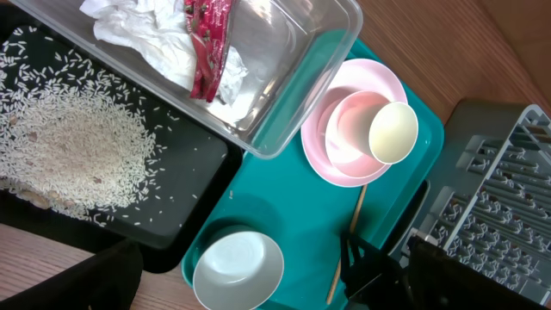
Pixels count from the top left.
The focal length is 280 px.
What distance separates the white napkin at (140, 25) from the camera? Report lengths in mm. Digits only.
276
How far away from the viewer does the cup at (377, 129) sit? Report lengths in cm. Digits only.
34
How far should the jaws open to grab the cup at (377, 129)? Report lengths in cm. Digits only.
6
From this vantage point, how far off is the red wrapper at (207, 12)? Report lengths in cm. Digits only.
28
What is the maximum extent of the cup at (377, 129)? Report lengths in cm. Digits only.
10
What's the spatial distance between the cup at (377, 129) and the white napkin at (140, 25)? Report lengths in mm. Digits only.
281
